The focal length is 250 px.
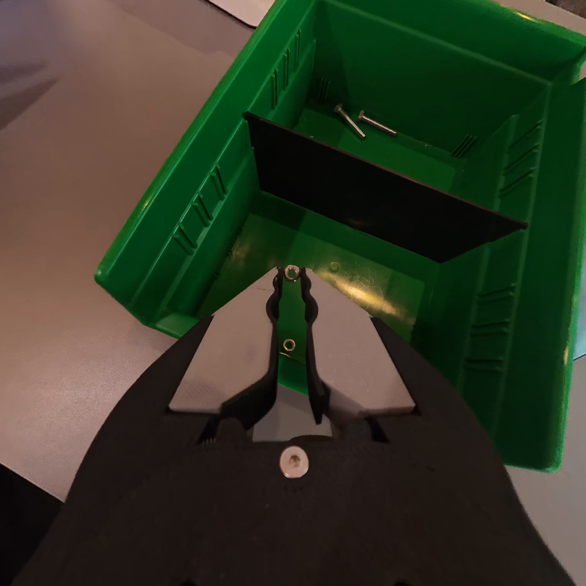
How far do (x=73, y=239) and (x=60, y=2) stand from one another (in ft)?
0.988

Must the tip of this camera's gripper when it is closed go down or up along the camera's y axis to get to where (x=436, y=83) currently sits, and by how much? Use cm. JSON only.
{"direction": "up", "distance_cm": 17.3}

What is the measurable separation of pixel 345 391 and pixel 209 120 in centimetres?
15.2

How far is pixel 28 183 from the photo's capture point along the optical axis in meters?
0.224

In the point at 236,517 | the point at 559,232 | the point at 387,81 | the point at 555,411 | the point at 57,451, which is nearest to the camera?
the point at 236,517

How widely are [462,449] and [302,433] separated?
15.7 cm

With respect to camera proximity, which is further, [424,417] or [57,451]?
[57,451]

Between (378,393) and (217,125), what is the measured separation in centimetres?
16.1

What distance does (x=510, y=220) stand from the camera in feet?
0.520

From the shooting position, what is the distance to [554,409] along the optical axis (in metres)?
0.109

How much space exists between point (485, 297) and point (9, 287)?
1.192 ft

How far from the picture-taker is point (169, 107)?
25.7 cm

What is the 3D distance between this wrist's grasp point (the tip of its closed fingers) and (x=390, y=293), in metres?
0.114

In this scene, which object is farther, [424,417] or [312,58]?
[312,58]

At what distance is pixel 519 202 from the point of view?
0.567 feet

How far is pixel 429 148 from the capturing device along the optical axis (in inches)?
10.54

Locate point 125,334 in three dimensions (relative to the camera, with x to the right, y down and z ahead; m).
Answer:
(-0.135, 0.034, 0.198)

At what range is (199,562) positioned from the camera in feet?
0.125

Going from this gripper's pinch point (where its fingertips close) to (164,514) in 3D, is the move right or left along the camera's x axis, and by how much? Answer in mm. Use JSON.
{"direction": "left", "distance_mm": 22}

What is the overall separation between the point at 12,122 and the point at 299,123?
11.02 inches

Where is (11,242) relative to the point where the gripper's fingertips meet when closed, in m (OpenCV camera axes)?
(-0.240, -0.028, 0.057)

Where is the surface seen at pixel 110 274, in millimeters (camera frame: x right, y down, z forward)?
(-82, -8, 111)

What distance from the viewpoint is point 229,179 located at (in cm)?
17.6

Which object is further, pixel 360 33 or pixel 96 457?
pixel 360 33

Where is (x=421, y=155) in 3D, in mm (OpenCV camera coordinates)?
(139, -148, 265)

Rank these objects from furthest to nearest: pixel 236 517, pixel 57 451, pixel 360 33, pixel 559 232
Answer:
pixel 360 33 > pixel 57 451 > pixel 559 232 > pixel 236 517

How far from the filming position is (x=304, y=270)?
0.129 metres
